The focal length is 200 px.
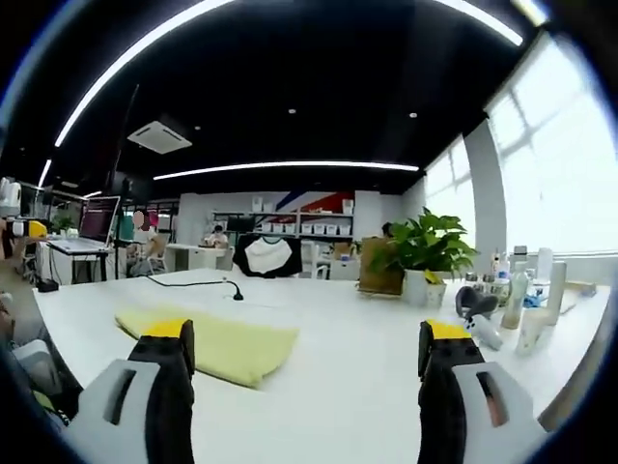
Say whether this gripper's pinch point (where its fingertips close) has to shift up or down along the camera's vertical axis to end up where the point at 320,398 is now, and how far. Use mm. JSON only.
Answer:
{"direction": "down", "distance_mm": 165}

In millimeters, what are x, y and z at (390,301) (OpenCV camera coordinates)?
(326, 272, 713)

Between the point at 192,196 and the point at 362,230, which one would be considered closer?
the point at 362,230

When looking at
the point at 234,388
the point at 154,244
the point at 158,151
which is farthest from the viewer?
the point at 158,151

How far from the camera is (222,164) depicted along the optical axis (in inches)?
158.60

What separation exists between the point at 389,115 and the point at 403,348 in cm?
276.4

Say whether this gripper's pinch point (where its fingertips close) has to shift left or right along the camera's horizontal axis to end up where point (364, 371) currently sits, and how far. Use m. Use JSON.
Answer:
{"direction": "right", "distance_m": 0.083}

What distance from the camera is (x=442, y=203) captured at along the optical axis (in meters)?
3.082

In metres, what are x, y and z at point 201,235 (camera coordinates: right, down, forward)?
(-3.210, 0.127, 5.630)

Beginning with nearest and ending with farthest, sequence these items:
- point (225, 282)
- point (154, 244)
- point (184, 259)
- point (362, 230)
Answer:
point (225, 282) < point (154, 244) < point (184, 259) < point (362, 230)

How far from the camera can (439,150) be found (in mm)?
2858

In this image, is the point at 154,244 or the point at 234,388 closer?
the point at 234,388

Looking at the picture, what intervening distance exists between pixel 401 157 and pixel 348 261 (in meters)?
2.239

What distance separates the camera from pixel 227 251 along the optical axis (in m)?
4.151

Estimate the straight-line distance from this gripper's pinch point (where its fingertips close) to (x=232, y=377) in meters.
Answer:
0.222

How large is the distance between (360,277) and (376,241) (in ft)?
0.620

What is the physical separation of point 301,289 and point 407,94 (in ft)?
7.751

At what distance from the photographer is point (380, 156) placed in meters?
3.476

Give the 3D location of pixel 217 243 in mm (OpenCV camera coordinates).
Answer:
(-2055, 275, 4394)

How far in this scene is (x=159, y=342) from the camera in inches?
2.61

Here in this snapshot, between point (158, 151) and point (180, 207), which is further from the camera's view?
point (180, 207)

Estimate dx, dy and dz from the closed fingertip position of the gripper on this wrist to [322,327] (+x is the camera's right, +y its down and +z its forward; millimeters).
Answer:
(27, 183, 339)

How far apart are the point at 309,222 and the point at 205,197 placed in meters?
3.443

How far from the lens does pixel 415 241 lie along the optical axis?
2.174 ft

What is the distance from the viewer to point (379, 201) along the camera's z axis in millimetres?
5288

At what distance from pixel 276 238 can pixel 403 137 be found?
2667mm

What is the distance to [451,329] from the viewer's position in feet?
0.261
